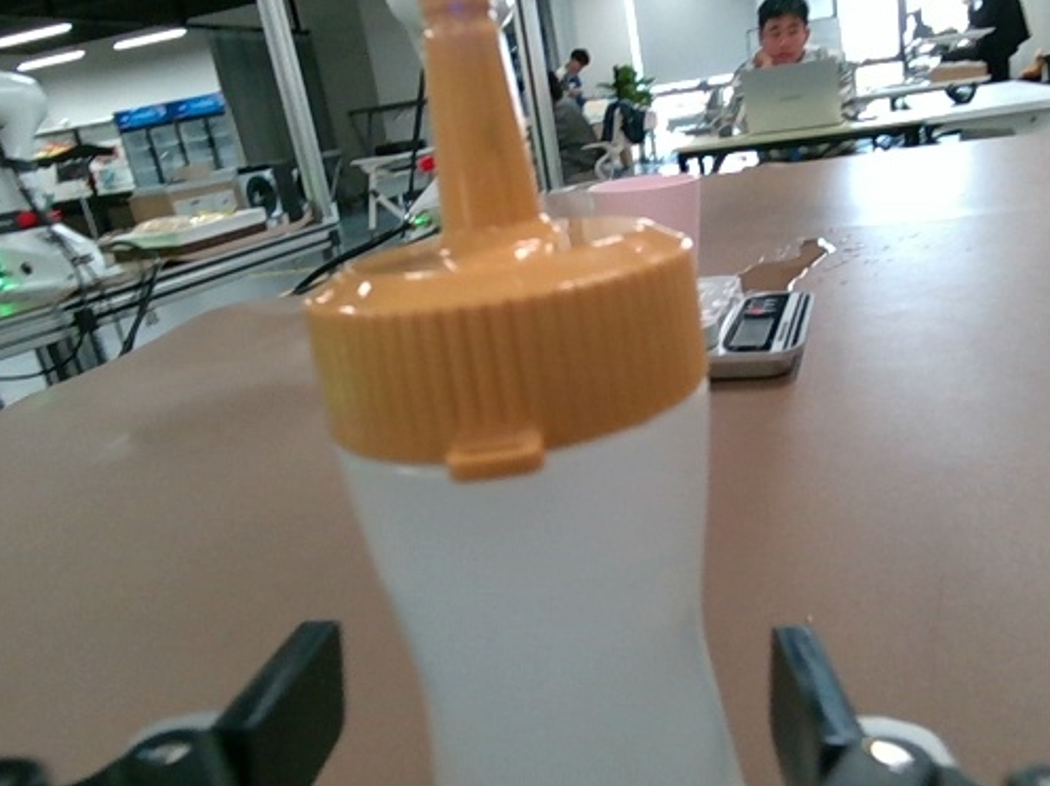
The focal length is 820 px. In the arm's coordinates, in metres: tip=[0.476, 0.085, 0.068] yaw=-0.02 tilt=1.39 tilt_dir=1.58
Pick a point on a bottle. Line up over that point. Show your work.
Bottle: pixel (551, 626)
Going straight down, the gripper lands: below the image
Gap right in the image: about 0.008 m
Gap up in the image: about -0.043 m, ignoring height (the point only appears above the landing spot because of the viewpoint)
Image right, in the arm's axes = (cos(yaw), sin(yaw)) = (cos(-0.02), sin(-0.02)) = (1.000, -0.020)
Image up, in the arm's axes = (-sin(yaw), cos(yaw)) = (0.020, 1.000)
Move = gap right * image right + gap up * image up = 0.008 * (1.000, -0.020) + (-0.043) * (0.020, 1.000) = (0.007, -0.043) m
Goal = tip + move = (0.476, 0.085) + (0.007, -0.043) = (0.483, 0.042) m
Distance to move = sqrt(0.007^2 + (-0.043)^2) = 0.044 m
Already lined up (within 0.02 m)? 0.044 >= 0.02, so no
